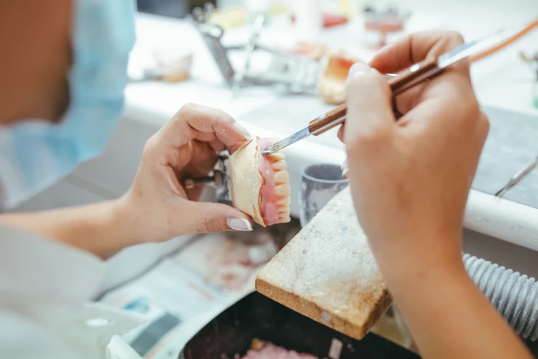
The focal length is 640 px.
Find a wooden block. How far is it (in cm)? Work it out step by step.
Pixel: (330, 272)
Opposite edges: (309, 223), (357, 338)
Span in the image = √((357 − 309)² + (338 − 223)²) = 125 px
Real span ≈ 7.9 cm
Distance from the camera = focal length × real span / span in the image = 640 × 7.9 / 125 = 40.4 cm
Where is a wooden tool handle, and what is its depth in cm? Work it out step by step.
Pixel: (395, 86)
Opposite edges: (308, 130), (436, 63)
Span in the image = √((436 − 308)² + (130 − 63)²) = 144 px
Real span ≈ 8.3 cm
Distance from the camera = focal length × real span / span in the image = 640 × 8.3 / 144 = 36.9 cm
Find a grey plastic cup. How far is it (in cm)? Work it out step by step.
Pixel: (318, 188)
Opposite edges: (300, 226), (333, 164)
Span in the image = √((333 − 300)² + (226 − 164)²) = 70 px
Real span ≈ 5.8 cm
Distance from the camera = focal length × real span / span in the image = 640 × 5.8 / 70 = 53.0 cm
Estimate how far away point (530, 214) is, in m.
0.466
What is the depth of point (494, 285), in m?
0.465
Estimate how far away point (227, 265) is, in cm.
65.4
